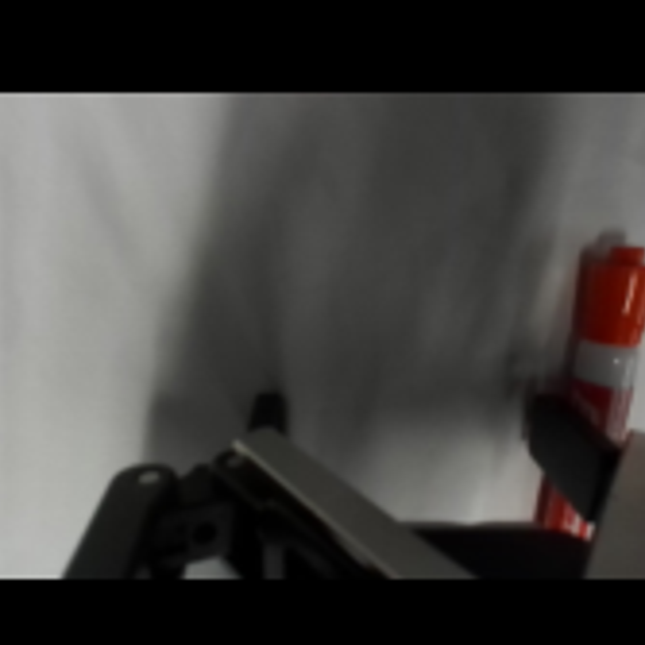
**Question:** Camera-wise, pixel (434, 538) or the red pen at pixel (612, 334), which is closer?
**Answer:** pixel (434, 538)

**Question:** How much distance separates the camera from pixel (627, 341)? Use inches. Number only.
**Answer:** 5.5

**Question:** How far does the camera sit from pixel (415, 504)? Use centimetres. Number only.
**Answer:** 16.0

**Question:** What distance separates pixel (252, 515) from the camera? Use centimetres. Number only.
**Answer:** 9.4

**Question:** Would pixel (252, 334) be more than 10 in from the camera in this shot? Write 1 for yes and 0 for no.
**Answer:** 0

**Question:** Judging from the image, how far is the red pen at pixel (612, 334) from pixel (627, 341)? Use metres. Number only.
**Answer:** 0.005

